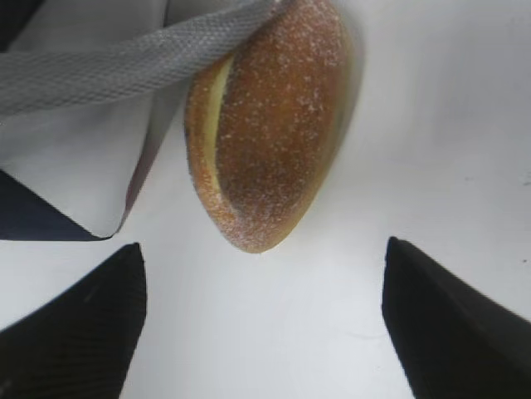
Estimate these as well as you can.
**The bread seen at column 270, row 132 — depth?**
Its depth is about 0.153m.

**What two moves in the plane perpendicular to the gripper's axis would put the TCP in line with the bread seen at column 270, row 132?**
You'd move 0.004m to the right and 0.028m up.

